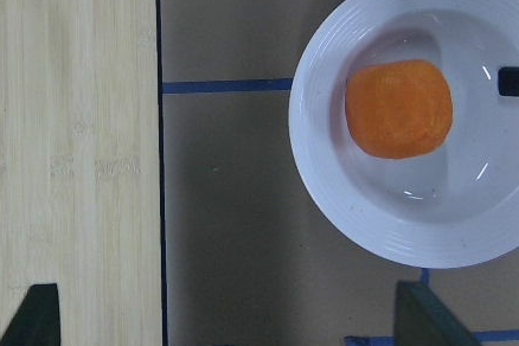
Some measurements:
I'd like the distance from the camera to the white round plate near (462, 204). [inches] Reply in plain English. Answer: It's 19.4 inches away.
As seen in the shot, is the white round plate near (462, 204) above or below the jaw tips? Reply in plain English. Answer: The white round plate near (462, 204) appears above the jaw tips in the shot.
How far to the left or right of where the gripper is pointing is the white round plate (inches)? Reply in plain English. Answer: Roughly 9.5 inches to the right.
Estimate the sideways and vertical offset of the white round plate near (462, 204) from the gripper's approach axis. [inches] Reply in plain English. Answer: It's 9.5 inches to the right and 2.8 inches down in the gripper's frame.
